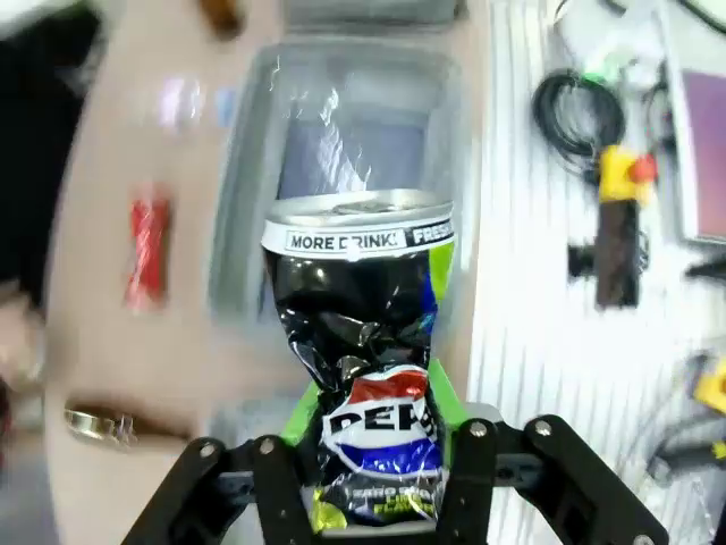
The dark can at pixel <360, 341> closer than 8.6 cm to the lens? No
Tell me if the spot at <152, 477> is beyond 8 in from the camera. Yes
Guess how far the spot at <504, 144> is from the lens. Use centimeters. 58.1 cm
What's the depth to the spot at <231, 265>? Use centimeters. 37.3 cm
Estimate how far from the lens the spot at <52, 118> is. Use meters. 0.491 m
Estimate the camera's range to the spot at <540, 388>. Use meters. 0.530 m
